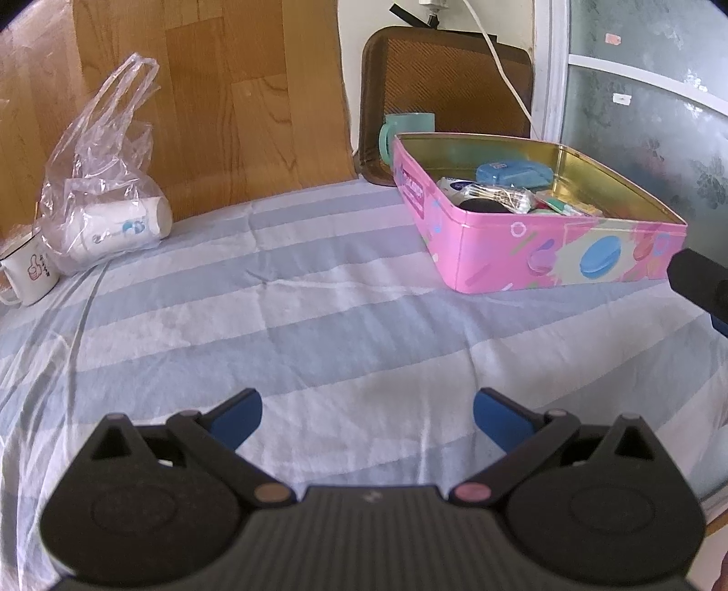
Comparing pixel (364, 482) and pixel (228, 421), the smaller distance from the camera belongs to pixel (228, 421).
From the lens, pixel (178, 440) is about 3 inches away.
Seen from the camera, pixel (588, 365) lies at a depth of 8 inches.
